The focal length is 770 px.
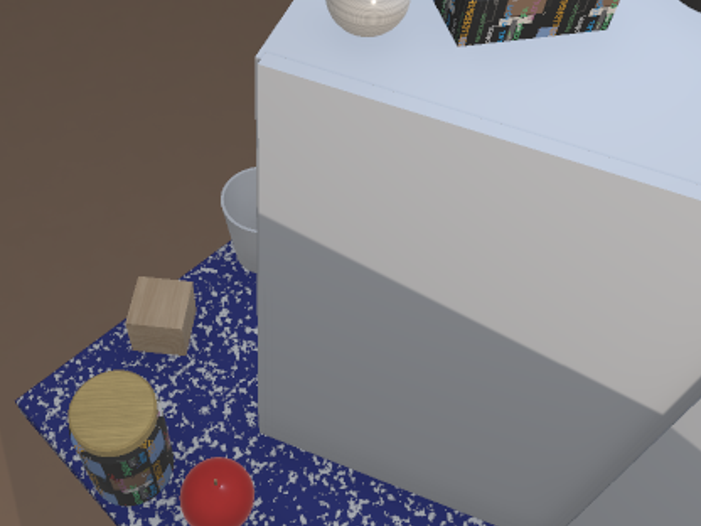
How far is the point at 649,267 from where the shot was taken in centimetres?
38.5

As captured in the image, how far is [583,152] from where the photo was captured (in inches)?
13.85

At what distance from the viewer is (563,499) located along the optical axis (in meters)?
0.624

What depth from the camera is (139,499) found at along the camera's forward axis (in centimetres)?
67.9

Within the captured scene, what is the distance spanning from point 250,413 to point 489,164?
1.508 feet

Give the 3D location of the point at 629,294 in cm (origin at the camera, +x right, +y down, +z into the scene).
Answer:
(14.5, 1.6, 40.6)

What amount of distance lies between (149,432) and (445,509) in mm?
283

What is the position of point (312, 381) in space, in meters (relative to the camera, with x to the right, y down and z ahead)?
(-0.030, 0.094, 0.617)

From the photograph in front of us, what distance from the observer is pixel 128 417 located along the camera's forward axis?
604 mm

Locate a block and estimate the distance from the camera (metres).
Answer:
(160,316), 0.740 metres

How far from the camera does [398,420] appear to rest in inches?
24.30

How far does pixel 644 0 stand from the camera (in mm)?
424

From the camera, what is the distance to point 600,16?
1.297 ft
